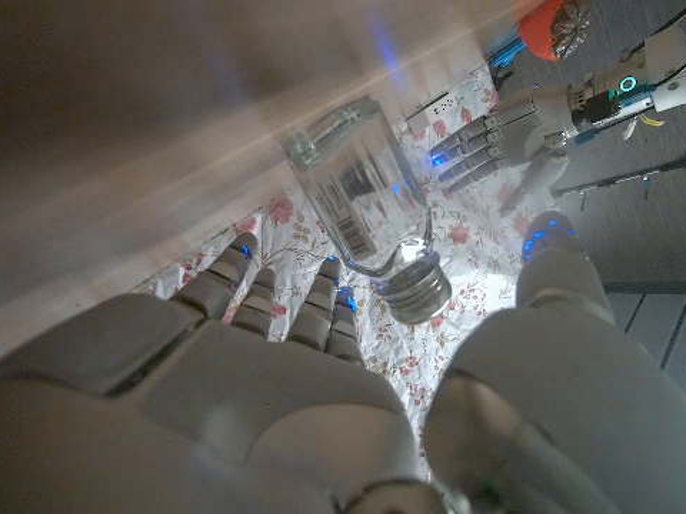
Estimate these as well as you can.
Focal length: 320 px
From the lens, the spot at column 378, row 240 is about 0.15 m away.
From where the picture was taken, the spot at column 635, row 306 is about 1.90 m away.
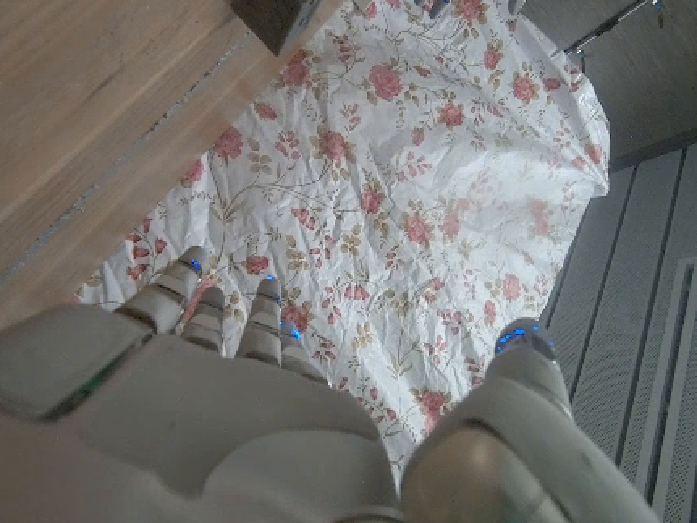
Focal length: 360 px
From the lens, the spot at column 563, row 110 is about 1.10 m away.
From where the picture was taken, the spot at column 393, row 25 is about 0.92 m away.
